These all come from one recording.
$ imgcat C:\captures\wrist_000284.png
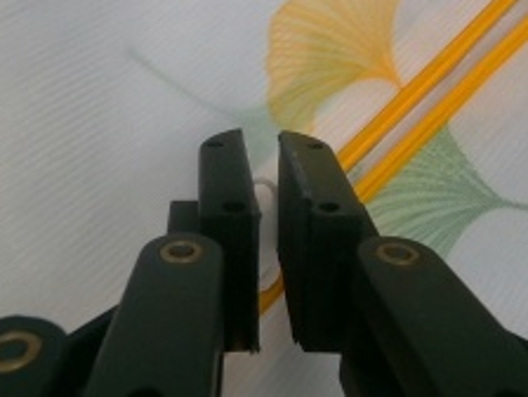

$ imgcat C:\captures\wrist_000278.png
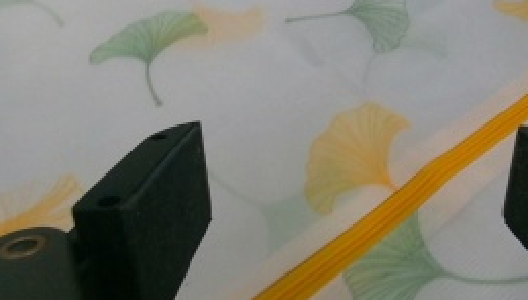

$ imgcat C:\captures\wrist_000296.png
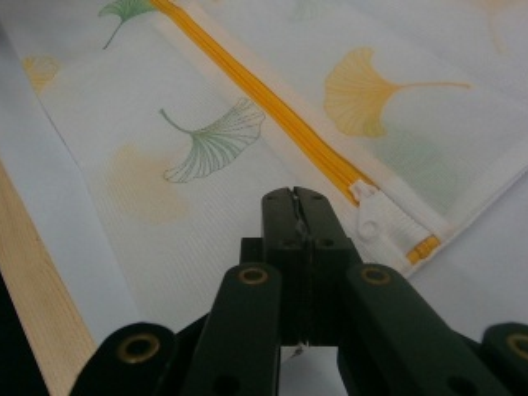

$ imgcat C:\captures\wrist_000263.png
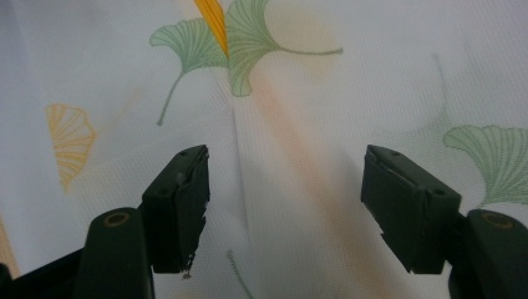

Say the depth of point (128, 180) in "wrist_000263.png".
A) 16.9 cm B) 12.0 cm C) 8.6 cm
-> B
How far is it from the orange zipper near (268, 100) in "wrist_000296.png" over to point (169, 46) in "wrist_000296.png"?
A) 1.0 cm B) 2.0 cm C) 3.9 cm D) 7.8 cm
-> D
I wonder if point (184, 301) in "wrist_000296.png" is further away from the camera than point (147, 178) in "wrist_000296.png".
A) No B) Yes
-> A
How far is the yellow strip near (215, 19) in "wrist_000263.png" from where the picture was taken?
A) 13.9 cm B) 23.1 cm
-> A
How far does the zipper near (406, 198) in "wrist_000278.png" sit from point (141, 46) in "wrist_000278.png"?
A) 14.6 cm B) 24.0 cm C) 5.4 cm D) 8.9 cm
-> A
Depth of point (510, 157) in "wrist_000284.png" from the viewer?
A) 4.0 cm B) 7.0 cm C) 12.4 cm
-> C
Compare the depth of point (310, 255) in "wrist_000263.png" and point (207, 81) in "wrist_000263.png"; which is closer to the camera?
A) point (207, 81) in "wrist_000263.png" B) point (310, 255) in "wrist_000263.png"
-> B
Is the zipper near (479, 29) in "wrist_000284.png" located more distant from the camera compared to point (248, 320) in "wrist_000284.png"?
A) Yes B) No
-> A
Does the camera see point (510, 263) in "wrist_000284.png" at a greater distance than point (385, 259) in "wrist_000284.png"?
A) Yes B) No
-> A
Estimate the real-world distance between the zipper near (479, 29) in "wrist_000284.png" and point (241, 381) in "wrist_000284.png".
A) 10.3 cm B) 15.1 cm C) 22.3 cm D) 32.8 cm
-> A
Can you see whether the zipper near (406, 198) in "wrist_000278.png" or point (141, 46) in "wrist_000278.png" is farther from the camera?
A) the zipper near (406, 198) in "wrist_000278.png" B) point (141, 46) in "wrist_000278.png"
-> B
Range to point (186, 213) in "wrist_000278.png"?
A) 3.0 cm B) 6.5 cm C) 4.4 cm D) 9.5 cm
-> D
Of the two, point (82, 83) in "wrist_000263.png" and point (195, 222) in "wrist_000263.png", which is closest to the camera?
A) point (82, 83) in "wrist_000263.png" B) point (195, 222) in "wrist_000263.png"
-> B
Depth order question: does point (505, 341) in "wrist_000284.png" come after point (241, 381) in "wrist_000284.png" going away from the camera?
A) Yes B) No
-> B
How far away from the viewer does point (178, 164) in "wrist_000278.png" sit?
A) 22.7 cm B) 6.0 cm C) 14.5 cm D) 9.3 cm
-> D
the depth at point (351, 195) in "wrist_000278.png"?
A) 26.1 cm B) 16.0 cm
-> B
